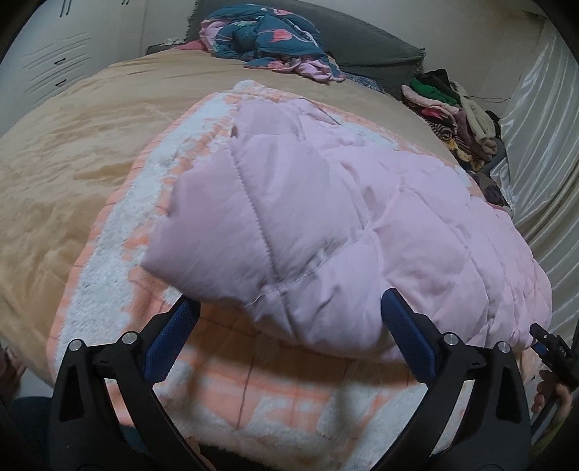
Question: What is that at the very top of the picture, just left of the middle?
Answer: It is a crumpled heap of fabric, mostly blue with pink and other colours in it.

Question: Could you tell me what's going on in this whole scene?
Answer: A puffy, pale pink quilted item lies across a bed, on top of peach-and-white patterned fabric. Heaps of crumpled fabric sit towards the far side, with a shiny grey curtain on the right. Black gripper parts reach in from the bottom and right edges.

Question: Estimate the extra distance from the camera to the spot at pixel x=420, y=108 compared with the spot at pixel x=332, y=184. Answer in cm. Reply in plain English.
Answer: It's 124.8 cm farther away.

Question: Depth-wise, the spot at pixel x=250, y=352 or the spot at pixel x=358, y=347: which comes first? Reply in plain English.
Answer: The spot at pixel x=358, y=347 is nearer the lens.

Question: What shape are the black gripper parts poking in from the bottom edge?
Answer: Angular, with tapered tips

